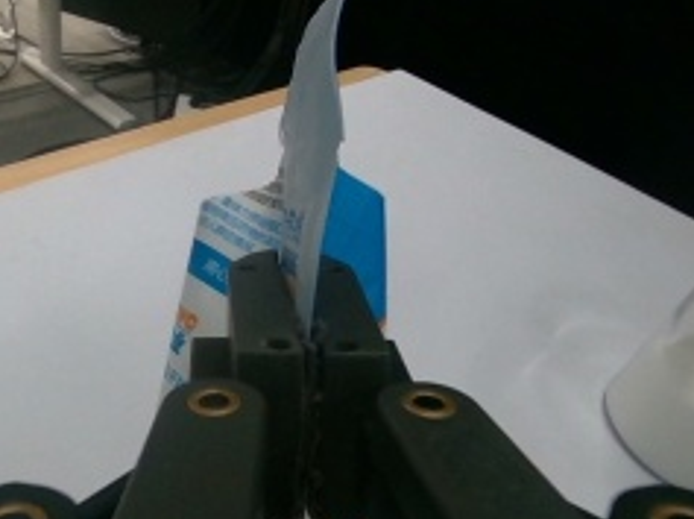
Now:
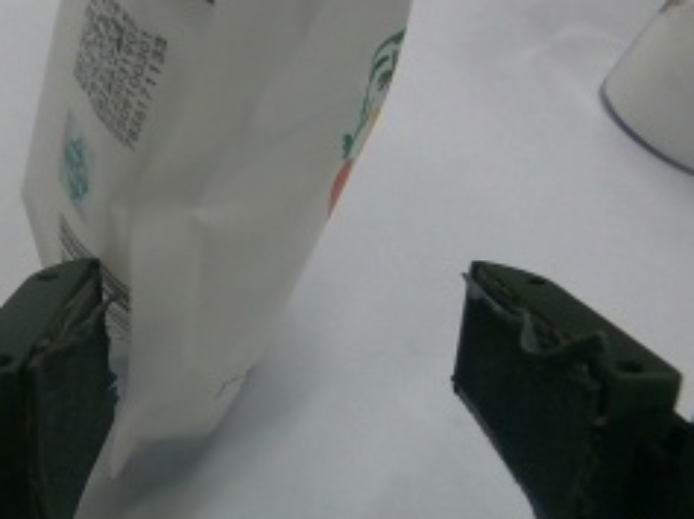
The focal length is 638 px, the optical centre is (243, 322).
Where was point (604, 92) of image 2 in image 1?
[606, 405]
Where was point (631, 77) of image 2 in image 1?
[629, 406]
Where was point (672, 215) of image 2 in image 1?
out of view
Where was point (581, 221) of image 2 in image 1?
out of view
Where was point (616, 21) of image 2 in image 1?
[612, 296]
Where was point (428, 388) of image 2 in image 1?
out of view
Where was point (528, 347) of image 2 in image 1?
on the gripper
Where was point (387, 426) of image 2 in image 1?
out of view
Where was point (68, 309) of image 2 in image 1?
on the gripper
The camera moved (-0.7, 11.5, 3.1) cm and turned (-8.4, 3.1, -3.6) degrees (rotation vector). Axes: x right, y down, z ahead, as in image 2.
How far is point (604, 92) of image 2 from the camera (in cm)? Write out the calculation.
Same point in image 1: (606, 405)
Lens distortion: small
Corrected for the turn = (606, 405) rotated by (8.4, -3.1, 3.6) degrees = (555, 331)
Disparity in y = 331 - 92 = 239 px
Pixels from centre = 331 - 322 = 9 px
Depth = (focal length * move down - pixels from centre * move ahead) / disparity = (638 * 11.5 - 9 * 3.1) / 239 = (7337 - 27.9) / 239 = 7309.1 / 239 = 30.6 cm
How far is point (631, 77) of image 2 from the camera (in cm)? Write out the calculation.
Same point in image 1: (629, 406)
Lens distortion: small
Corrected for the turn = (629, 406) rotated by (8.4, -3.1, 3.6) degrees = (577, 333)
Disparity in y = 333 - 77 = 256 px
Pixels from centre = 333 - 322 = 11 px
Depth = (focal length * move down - pixels from centre * move ahead) / disparity = (638 * 11.5 - 11 * 3.1) / 256 = (7337 - 34.1) / 256 = 7302.9 / 256 = 28.5 cm
